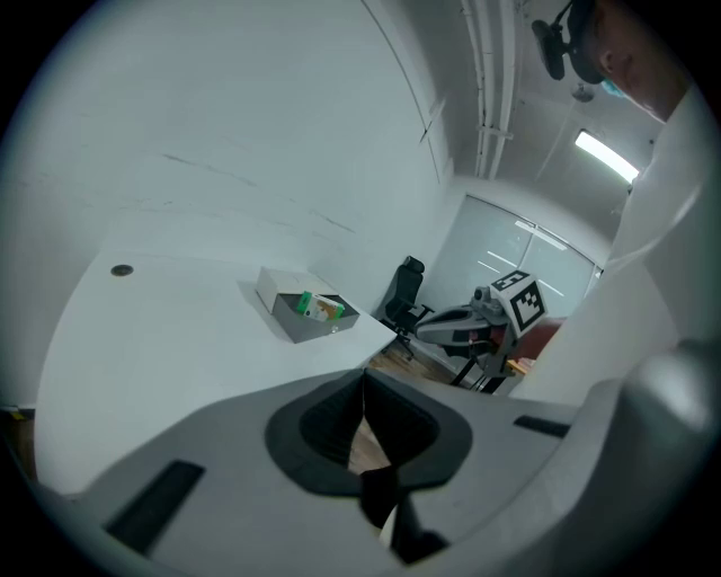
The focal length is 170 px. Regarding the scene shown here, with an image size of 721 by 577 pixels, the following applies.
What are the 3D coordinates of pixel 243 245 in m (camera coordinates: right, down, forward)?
(-0.453, -0.164, 0.568)

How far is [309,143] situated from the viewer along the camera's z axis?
21.74 inches

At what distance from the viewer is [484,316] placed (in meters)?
0.210

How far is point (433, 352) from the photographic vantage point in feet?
7.735

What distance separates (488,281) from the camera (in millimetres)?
2033

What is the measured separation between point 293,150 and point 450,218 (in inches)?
93.12

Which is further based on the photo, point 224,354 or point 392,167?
point 392,167

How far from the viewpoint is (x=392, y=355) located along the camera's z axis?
1960 millimetres

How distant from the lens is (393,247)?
1.655 meters

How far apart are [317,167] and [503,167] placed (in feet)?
9.545

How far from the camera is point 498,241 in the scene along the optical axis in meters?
1.951

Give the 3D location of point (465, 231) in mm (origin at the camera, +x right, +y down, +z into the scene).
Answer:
(1494, -807, 2159)

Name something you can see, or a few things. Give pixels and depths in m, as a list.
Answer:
- box (294, 328): 0.362 m
- bandages (318, 304): 0.472 m

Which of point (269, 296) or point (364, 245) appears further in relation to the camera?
point (364, 245)

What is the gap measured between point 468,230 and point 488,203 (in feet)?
1.734

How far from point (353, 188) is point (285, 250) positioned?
0.508 m

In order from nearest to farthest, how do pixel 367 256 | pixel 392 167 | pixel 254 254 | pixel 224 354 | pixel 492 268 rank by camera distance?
1. pixel 224 354
2. pixel 254 254
3. pixel 392 167
4. pixel 367 256
5. pixel 492 268

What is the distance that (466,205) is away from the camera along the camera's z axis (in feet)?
6.968
